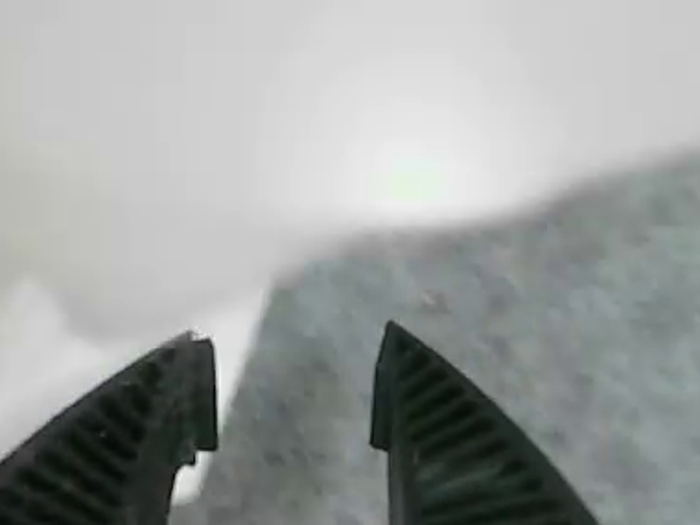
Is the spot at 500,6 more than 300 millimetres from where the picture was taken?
no
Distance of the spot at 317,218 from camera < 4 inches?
no
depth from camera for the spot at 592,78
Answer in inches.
approx. 5.2 inches
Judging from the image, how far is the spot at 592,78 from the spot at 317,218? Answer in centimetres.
approx. 4.7 centimetres
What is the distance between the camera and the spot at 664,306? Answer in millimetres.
approx. 149 millimetres
